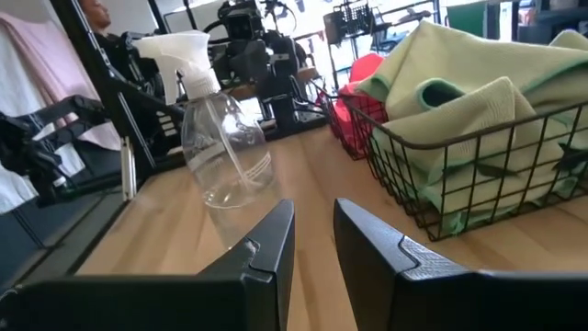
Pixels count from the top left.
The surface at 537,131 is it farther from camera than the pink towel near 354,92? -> Nope.
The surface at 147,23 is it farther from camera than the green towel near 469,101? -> Yep.
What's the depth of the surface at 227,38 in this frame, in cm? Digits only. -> 53.4
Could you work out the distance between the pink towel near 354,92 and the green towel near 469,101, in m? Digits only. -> 0.194
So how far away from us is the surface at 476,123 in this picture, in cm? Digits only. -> 23.8
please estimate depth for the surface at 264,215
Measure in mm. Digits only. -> 320
